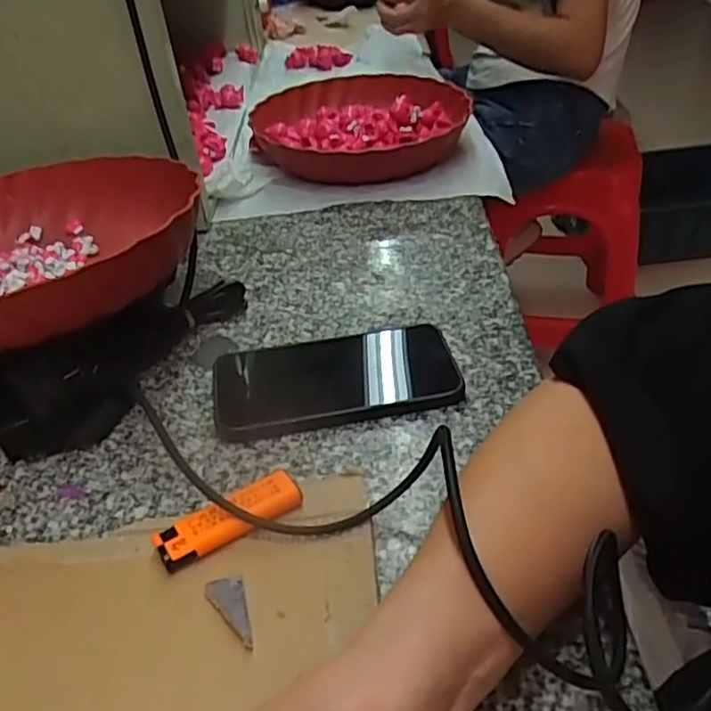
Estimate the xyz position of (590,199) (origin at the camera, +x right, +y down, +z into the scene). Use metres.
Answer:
(0.476, -0.317, 1.332)

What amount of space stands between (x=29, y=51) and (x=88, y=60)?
0.06m

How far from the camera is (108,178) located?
548 millimetres

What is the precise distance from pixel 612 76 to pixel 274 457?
1.12 meters

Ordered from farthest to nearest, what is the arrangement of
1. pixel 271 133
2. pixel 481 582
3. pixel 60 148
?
pixel 271 133, pixel 60 148, pixel 481 582

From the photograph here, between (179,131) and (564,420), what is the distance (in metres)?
0.43

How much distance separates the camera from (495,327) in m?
0.50

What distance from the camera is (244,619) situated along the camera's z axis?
0.31 metres

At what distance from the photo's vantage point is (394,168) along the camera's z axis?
2.284 ft

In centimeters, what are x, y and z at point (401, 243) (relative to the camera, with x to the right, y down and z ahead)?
(4.3, -10.4, 61.0)

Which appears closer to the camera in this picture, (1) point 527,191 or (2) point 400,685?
(2) point 400,685

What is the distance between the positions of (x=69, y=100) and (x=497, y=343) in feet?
1.40

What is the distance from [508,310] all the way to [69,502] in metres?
0.34

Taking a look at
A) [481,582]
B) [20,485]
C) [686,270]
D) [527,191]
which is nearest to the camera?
[481,582]

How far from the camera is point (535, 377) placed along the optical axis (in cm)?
45.2

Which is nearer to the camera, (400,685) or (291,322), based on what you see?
(400,685)

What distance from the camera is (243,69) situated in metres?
1.12

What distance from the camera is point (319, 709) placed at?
0.20 metres

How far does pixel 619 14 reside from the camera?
1.10 m

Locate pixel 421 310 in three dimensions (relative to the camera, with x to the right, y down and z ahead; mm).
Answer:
(53, -36, 522)

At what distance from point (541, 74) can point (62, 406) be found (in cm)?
114.4

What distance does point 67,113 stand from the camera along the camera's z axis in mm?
591

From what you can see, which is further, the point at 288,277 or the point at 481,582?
the point at 288,277
